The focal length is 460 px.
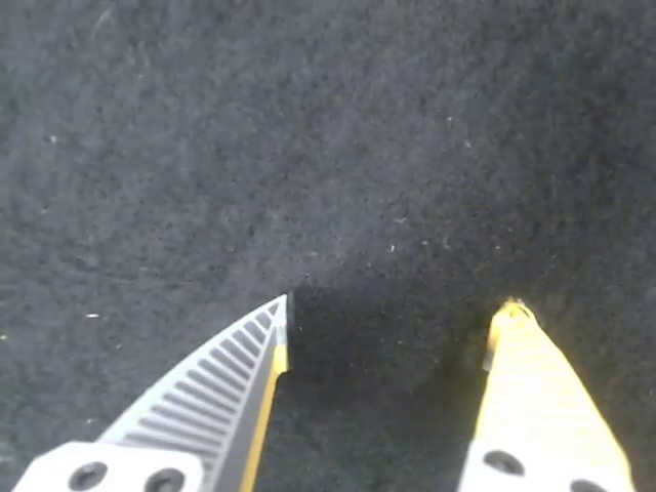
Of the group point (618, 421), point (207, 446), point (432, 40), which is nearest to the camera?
point (207, 446)

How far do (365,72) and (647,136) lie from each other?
76mm

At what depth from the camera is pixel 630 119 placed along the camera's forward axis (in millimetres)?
121

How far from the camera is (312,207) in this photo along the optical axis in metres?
0.12

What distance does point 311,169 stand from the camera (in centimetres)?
11.8

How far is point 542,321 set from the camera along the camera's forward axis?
13.0cm

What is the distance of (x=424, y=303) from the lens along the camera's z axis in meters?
0.13

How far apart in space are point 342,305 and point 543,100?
7.4 cm

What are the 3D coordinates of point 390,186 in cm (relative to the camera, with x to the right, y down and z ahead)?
(1.9, -1.4, 12.0)

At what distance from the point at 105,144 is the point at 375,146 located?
66 millimetres

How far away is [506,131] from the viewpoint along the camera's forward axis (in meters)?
0.12

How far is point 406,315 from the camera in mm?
127

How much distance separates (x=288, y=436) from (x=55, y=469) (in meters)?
0.07

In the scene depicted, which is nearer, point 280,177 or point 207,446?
point 207,446

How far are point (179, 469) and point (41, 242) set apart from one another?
7.6cm

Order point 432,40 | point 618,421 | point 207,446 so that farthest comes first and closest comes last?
point 618,421 > point 432,40 > point 207,446

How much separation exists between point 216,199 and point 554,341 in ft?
0.34

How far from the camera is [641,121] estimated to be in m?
0.12

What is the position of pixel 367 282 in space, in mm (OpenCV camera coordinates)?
(14, 11, 125)

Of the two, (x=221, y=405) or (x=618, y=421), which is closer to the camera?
(x=221, y=405)

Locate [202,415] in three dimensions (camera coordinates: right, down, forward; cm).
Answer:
(-2.1, 3.2, 8.7)

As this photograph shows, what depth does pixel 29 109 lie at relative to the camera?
4.39 inches
